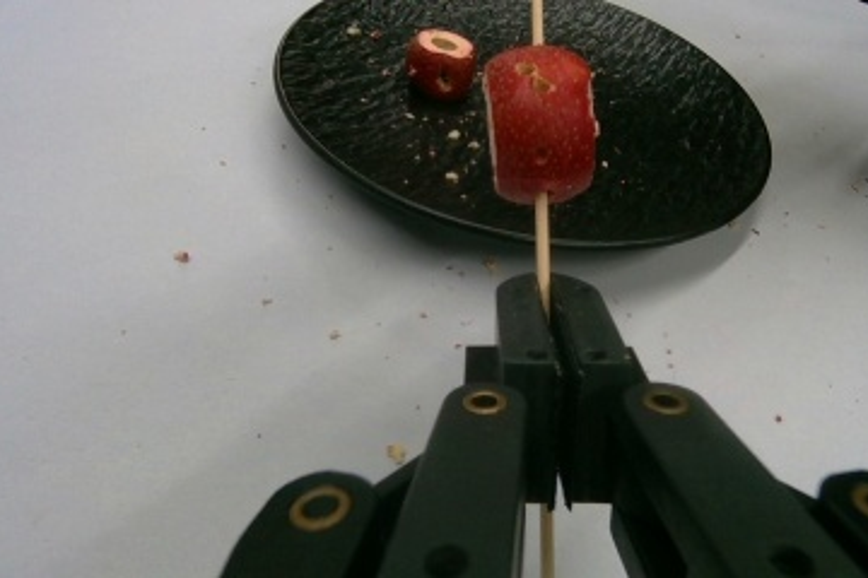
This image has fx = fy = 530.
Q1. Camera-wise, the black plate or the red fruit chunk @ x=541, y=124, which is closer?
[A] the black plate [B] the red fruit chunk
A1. [B] the red fruit chunk

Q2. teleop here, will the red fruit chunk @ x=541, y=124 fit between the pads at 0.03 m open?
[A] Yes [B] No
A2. [A] Yes

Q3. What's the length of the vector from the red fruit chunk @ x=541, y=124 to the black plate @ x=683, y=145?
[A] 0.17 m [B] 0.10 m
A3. [A] 0.17 m

